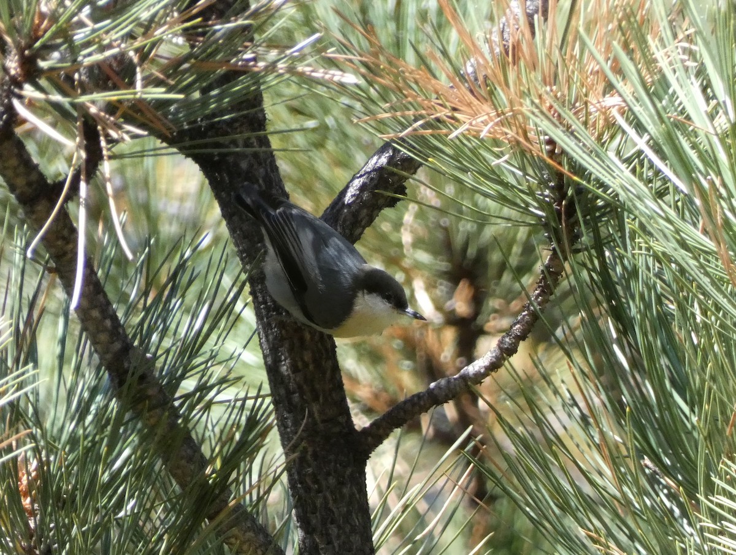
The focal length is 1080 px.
From where the picture was taken, the diagonal branch at pixel (471, 370) is about 49 cm away.
From the lens, the spot at pixel (91, 454) is about 44 cm away.
The z-distance from the camera to the spot at pixel (235, 248) is 53 cm.
